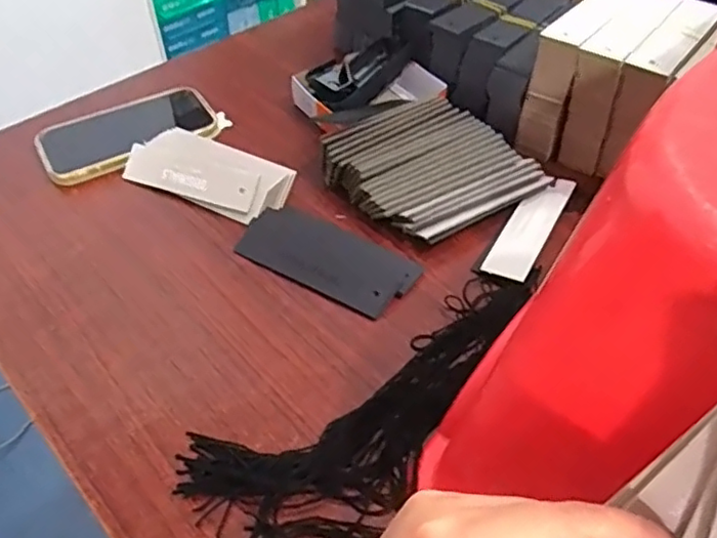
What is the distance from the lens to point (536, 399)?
262 mm

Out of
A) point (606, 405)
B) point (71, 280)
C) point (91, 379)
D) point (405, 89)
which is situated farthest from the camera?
point (405, 89)

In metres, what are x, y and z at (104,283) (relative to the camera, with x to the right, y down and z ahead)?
(-0.192, 0.011, 0.476)

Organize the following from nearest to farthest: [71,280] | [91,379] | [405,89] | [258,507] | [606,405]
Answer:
[606,405] → [258,507] → [91,379] → [71,280] → [405,89]

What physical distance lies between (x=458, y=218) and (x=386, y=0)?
25.0 cm

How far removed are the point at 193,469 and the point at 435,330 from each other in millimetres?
180

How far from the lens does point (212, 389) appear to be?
0.404 meters

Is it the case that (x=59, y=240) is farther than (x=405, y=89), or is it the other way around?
(x=405, y=89)

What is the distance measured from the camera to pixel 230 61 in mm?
683

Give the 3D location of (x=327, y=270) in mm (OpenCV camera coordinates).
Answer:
(-24, 1, 480)

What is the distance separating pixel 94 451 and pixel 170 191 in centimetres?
23.6

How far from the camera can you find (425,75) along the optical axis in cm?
63.3

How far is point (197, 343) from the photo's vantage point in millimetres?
427

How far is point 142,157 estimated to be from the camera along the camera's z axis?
1.792ft

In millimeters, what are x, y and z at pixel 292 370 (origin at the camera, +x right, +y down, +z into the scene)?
(-43, 66, 413)

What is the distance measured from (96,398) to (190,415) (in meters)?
0.065

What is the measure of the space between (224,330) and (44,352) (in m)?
0.123

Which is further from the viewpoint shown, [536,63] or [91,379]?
[536,63]

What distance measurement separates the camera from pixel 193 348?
0.425 metres

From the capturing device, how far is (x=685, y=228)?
190 mm

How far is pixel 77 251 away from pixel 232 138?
18.1 centimetres

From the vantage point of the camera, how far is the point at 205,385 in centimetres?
40.6

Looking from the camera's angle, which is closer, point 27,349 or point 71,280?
point 27,349
